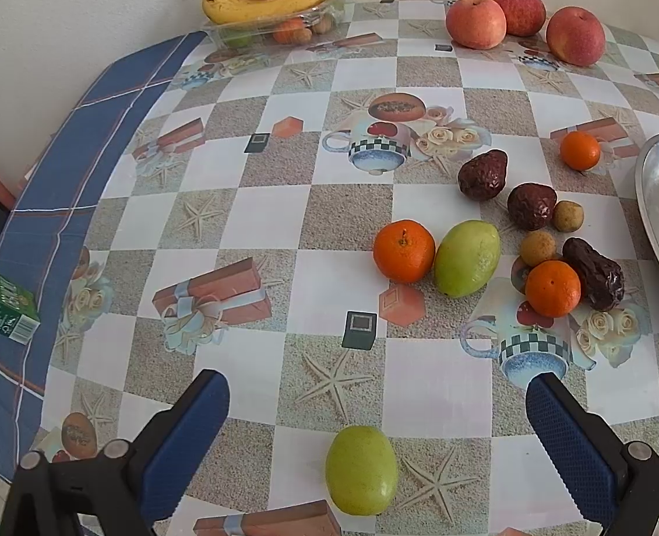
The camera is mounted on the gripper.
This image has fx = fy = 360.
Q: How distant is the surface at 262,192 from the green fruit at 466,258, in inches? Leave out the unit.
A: 6.8
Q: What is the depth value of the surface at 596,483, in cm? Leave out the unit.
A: 5.4
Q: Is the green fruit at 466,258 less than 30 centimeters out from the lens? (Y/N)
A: Y.
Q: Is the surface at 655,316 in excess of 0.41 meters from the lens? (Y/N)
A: N.
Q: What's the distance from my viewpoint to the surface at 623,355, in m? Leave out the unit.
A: 0.174
